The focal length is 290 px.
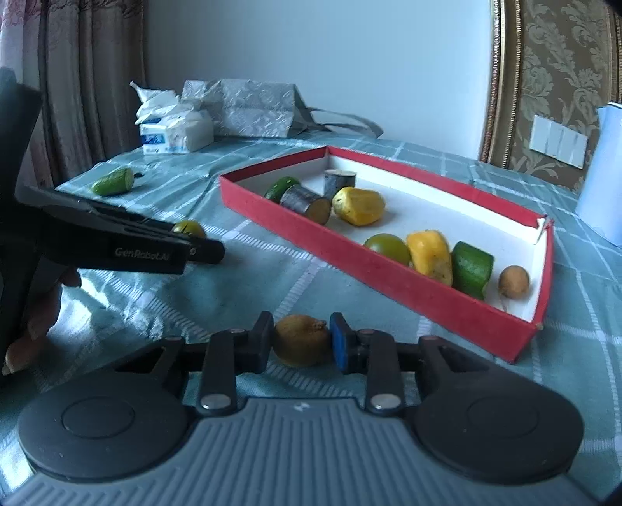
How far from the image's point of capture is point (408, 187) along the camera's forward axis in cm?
34.0

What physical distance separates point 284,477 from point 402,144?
642mm

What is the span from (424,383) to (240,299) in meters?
0.147

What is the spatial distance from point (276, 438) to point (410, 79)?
79.5 centimetres

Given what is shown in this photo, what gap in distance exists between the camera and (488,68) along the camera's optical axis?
0.499 meters

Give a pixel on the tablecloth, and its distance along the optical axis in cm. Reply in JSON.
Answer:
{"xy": [253, 280], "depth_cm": 21.3}

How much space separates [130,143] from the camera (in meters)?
0.957

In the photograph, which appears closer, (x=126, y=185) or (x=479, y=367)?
(x=479, y=367)

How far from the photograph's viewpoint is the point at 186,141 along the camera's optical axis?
497 mm

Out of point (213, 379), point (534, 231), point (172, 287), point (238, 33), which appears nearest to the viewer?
point (213, 379)

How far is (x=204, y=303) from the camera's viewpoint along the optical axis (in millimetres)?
191

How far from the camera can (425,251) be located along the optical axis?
0.600 ft

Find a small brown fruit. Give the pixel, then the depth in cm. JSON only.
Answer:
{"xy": [301, 341], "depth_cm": 12.2}

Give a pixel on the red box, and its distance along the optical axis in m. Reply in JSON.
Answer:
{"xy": [389, 269], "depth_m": 0.181}

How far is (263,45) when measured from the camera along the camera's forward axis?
73.7 centimetres

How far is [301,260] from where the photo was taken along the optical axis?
0.234 m

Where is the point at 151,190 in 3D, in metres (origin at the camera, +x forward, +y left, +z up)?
(0.364, 0.208, 0.080)

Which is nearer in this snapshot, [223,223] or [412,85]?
[223,223]

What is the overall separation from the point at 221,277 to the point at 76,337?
4.82 inches

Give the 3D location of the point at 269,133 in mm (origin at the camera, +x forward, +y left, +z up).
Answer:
(557, 62, 232)
